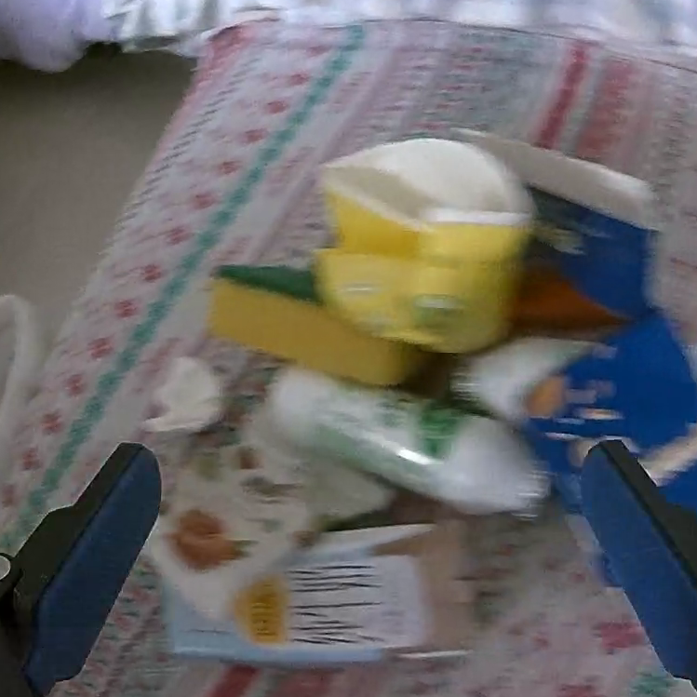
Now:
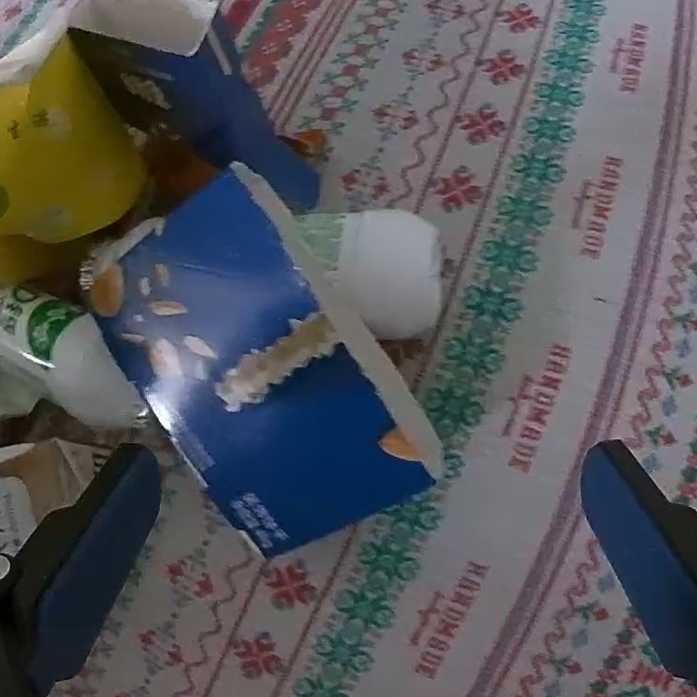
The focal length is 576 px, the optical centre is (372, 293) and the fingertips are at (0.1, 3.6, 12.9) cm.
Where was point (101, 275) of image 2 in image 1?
[534, 385]
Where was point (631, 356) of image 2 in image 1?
out of view
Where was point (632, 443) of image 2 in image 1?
out of view
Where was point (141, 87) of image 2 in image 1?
[548, 233]
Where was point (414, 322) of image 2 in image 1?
out of view
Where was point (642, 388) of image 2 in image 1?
out of view
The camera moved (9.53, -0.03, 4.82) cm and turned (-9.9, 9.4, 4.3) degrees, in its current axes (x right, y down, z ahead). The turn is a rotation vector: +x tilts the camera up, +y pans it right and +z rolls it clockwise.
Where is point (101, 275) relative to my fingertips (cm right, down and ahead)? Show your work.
Same point in image 1: (534, 385)
Lens distortion: too large to triangulate
Depth by eye ≈ 13.8 cm
Right of the camera ≈ -7.1 cm
Down from the camera ≈ -0.4 cm
From the fingertips = (right, down, depth) - fingertips = (-7.1, -0.4, 13.8) - (0.1, 3.6, 12.9) = (-7.2, -4.0, 0.9) cm
Between the fingers? no
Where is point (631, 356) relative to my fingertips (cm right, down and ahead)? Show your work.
Same point in image 1: out of view, so can't triangulate
Depth by eye ≈ 16.3 cm
Right of the camera ≈ 7.9 cm
Down from the camera ≈ 2.0 cm
From the fingertips = (right, down, depth) - fingertips = (7.9, 2.0, 16.3) - (0.1, 3.6, 12.9) = (7.8, -1.6, 3.4) cm
Between the fingers? no
